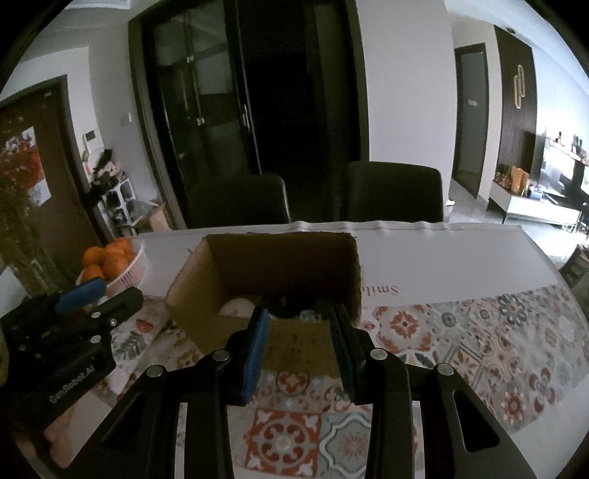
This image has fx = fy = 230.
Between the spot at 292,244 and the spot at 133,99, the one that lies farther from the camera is the spot at 133,99.
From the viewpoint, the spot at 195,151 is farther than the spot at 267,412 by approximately 1177 mm.
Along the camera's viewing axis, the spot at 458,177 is 2697 mm out.
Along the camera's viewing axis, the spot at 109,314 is 103 mm out.
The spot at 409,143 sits 1145 mm from the camera.
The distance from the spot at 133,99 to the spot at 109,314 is 1860 mm.
